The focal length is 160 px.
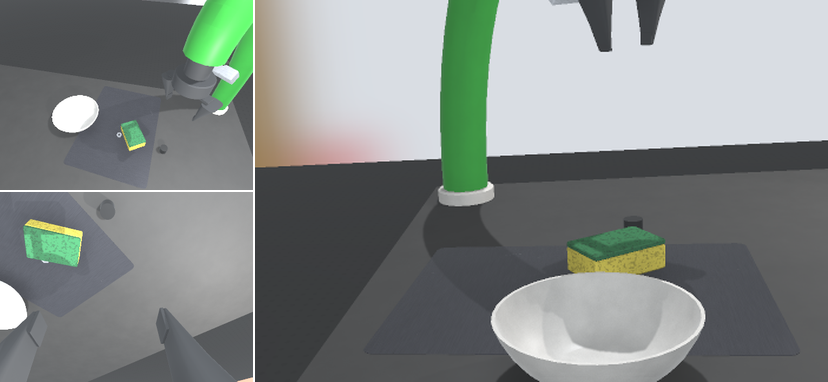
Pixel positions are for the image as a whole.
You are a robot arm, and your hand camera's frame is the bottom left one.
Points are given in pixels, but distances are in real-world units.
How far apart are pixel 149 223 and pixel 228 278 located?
25.9cm

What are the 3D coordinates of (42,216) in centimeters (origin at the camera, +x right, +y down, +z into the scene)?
(-15.1, -12.6, 28.1)

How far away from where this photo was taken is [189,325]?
55.4 cm

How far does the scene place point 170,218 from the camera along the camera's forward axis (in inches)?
12.18

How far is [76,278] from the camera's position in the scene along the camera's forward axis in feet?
1.240

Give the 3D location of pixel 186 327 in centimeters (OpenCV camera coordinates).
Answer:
(20.4, 13.9, 55.8)

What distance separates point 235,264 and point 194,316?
19.6 cm

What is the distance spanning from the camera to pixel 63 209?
278 millimetres

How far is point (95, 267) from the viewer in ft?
1.194

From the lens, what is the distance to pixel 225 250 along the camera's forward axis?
0.367 meters

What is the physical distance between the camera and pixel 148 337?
585mm

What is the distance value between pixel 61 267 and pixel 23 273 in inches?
3.60

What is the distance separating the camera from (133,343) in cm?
60.4
